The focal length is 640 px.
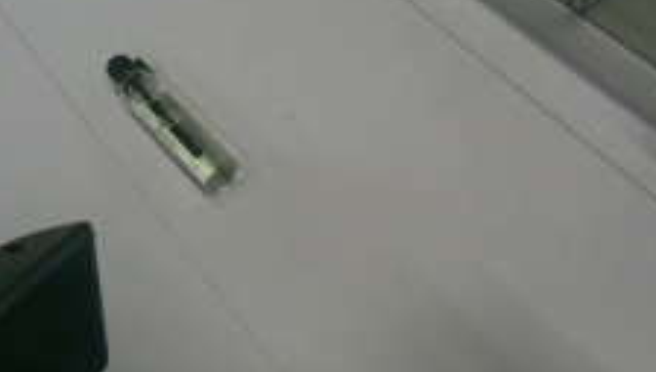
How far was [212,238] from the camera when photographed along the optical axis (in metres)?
0.163

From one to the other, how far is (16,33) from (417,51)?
12.7 centimetres

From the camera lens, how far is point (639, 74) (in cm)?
16.1

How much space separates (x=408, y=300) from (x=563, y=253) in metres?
0.038

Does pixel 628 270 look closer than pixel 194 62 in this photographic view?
Yes

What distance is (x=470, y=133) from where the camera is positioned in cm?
16.3

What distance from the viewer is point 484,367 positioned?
0.137 metres

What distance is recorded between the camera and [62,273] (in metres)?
0.080

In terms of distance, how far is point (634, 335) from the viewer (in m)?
0.135

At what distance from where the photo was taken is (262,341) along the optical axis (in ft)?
0.489

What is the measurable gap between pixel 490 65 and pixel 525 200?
0.040 meters

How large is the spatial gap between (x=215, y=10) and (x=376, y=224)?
86 millimetres

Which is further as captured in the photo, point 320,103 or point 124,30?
point 124,30

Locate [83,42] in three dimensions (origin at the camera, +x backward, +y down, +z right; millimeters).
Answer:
(-199, -44, -75)

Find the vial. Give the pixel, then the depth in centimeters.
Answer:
[171, 142], 17.4 centimeters

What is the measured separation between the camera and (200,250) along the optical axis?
162mm

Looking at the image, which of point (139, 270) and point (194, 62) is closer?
point (139, 270)

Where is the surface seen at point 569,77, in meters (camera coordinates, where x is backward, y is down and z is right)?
(-0.164, -0.028, 0.063)
